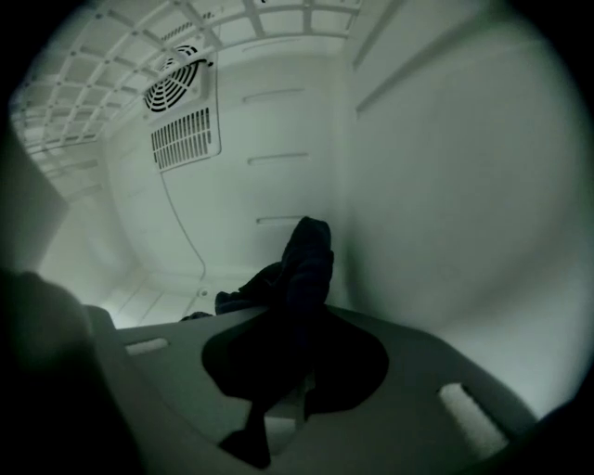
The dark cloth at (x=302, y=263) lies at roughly 0.10 metres from the camera.
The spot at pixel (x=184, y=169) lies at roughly 0.13 metres from the camera.
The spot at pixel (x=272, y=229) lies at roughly 0.17 metres from the camera.
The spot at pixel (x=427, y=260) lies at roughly 0.04 metres from the camera.
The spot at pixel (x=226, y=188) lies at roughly 0.14 metres from the camera.
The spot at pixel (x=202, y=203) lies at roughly 0.15 metres from the camera.
